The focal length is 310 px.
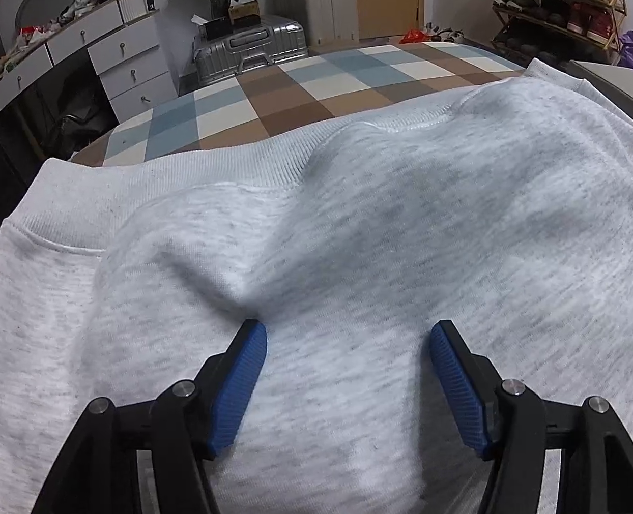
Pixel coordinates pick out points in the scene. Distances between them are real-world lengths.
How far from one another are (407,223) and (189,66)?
1.922 m

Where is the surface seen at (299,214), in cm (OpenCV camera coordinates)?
(-0.7, -1.7, 12.5)

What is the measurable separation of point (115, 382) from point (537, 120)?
232mm

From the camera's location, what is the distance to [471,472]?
0.251ft

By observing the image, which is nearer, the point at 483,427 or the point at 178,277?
the point at 483,427

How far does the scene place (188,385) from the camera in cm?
7.6

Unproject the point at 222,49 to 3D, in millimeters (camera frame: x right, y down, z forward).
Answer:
(-396, -810, 998)

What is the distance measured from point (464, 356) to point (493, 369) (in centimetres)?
1.0

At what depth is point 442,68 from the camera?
1.116 feet

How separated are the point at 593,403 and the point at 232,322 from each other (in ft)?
0.413

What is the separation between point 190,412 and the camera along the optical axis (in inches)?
2.71

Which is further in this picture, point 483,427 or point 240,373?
point 240,373

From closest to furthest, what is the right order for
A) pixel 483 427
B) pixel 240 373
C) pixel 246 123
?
pixel 483 427 → pixel 240 373 → pixel 246 123

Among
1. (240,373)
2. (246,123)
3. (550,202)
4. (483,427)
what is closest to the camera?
(483,427)

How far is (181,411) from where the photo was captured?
66 millimetres

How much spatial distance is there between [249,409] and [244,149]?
0.454ft

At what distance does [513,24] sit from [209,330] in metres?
1.850

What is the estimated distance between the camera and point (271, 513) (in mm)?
78

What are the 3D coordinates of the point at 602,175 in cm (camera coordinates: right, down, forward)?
(15.3, -4.4, 11.2)

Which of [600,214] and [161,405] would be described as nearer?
[161,405]

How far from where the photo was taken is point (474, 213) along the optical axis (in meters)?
0.112

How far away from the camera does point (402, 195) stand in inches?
4.46

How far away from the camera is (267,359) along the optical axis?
0.111 metres
